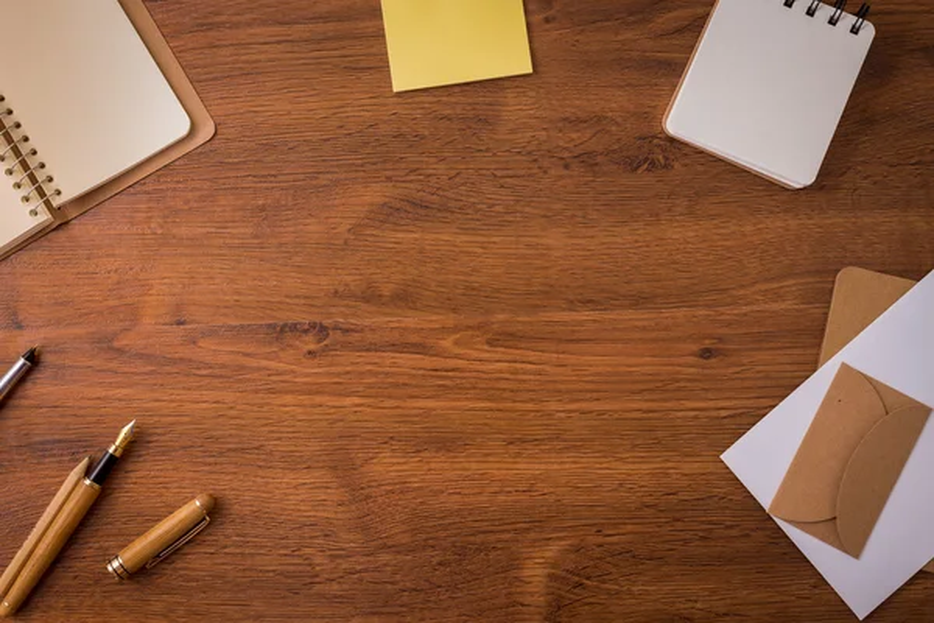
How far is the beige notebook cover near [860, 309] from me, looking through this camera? 66.5 cm, roughly.
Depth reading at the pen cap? Looks like 65.9 cm.
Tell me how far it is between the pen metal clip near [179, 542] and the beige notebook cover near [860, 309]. Approximately 37.9 cm.
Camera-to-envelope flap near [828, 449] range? Roughly 66.1 cm.
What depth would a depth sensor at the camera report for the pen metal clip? Roughly 66.5 cm.
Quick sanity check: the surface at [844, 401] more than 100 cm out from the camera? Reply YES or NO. NO.
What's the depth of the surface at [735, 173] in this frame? I'd say 67.4 cm.
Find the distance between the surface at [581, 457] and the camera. About 66.6 cm.
